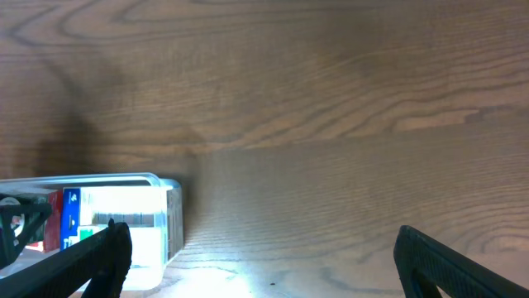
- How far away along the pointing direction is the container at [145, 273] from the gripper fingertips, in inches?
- approx. 6.7 in
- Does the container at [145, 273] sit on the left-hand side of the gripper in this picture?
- yes
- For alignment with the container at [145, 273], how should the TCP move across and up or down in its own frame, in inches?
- 5.9 in left, 8.5 in down
